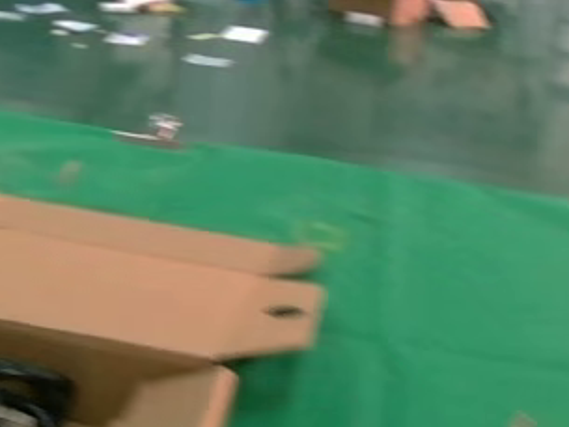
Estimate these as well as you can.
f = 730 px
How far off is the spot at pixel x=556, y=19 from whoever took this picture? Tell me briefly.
Close to 4.39 m.

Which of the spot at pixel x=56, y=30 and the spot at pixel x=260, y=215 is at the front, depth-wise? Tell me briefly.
The spot at pixel x=260, y=215, I think.

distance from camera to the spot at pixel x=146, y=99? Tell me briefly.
About 2.88 m from the camera.

